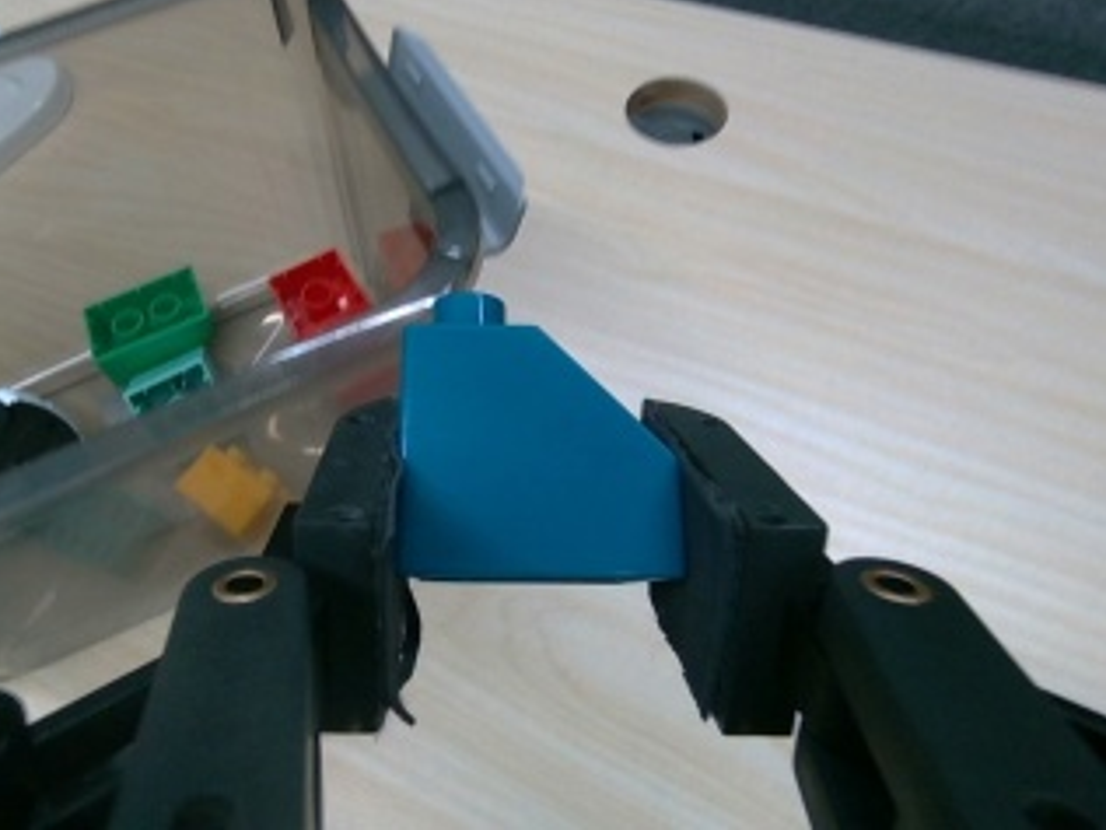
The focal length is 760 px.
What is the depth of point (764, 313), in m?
0.315
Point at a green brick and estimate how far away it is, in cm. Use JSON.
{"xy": [148, 327], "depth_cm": 31.3}
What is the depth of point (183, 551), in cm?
23.5
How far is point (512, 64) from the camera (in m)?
0.403
